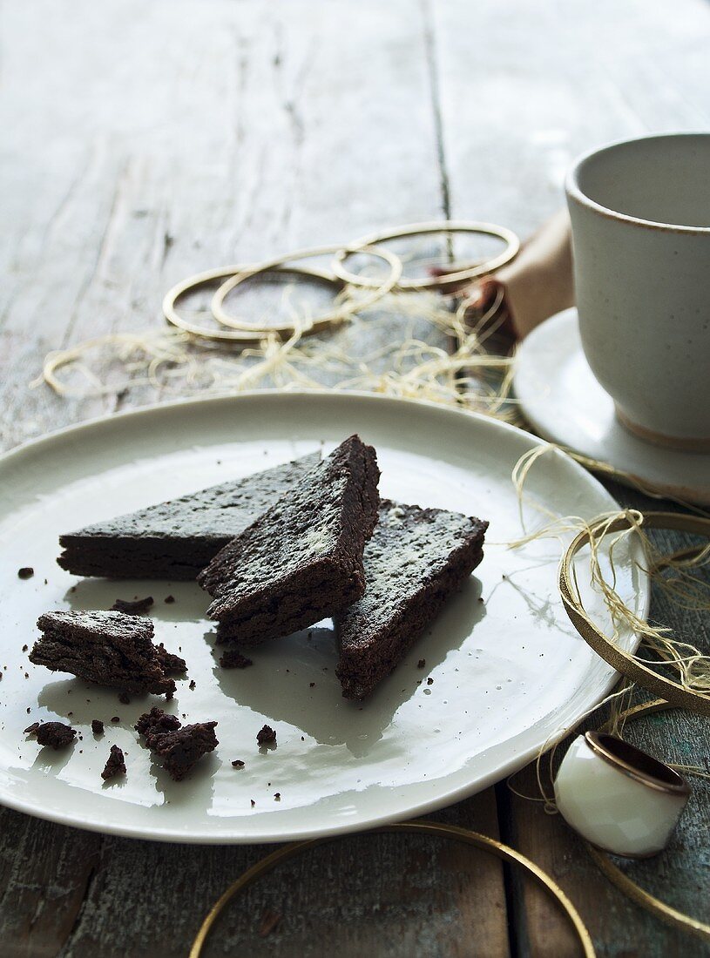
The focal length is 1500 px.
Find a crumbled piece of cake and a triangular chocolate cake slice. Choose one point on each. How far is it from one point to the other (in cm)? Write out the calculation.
Crumbled piece of cake: at (103, 650), depth ≈ 35.4 cm
Triangular chocolate cake slice: at (179, 529), depth ≈ 39.5 cm
Offset across the image ≈ 3.0 cm
Depth offset = 39.5 - 35.4 = 4.1 cm
Distance = √(offset across the image² + depth offset²) = √(3.0² + 4.1²) = 5.1 cm
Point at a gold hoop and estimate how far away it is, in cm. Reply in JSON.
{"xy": [304, 255], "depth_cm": 56.7}
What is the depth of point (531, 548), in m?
0.394
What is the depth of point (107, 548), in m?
0.392
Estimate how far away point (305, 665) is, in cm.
35.9
